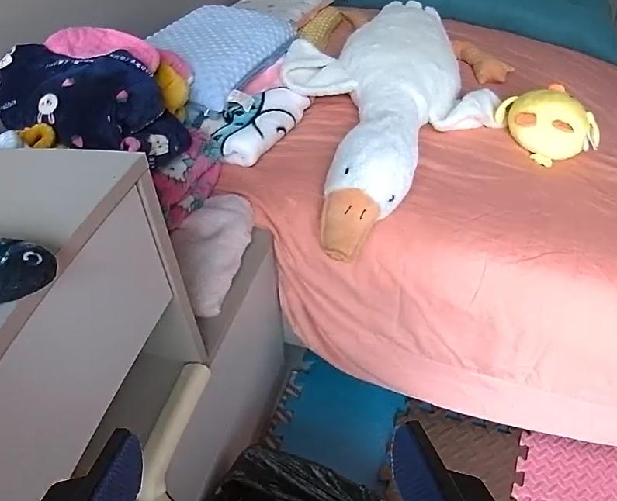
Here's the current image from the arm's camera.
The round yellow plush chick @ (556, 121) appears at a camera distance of 0.86 m.
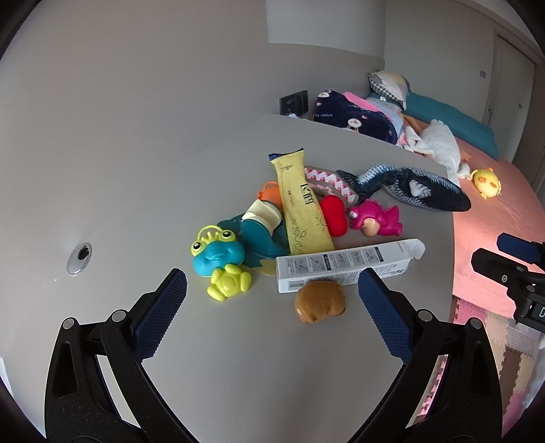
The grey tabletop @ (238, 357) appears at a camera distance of 0.15 m.
